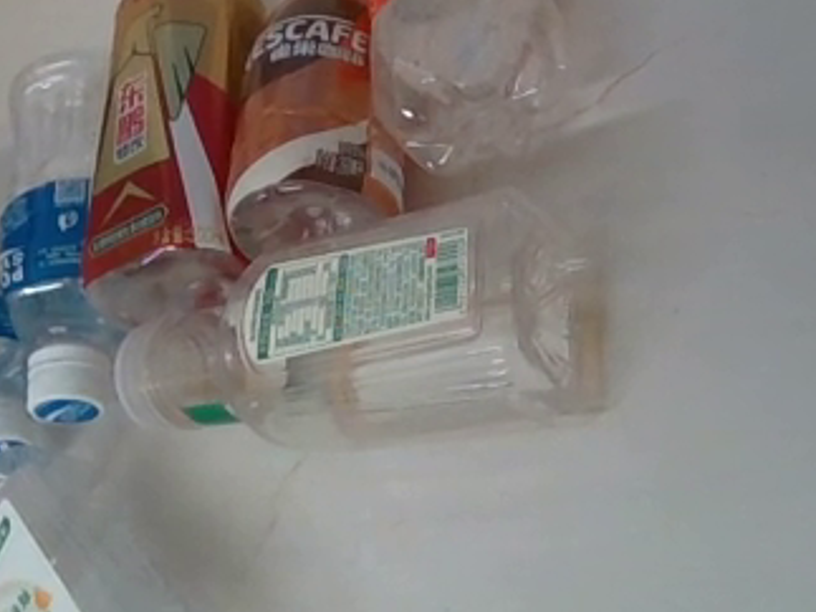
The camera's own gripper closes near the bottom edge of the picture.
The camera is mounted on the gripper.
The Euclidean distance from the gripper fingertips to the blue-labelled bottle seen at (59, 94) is three hundred seventy-seven millimetres.
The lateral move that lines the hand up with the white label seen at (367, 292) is seven millimetres to the right.
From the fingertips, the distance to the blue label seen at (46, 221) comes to three hundred eighteen millimetres.
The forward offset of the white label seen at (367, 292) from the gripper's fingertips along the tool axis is one hundred sixty-nine millimetres.
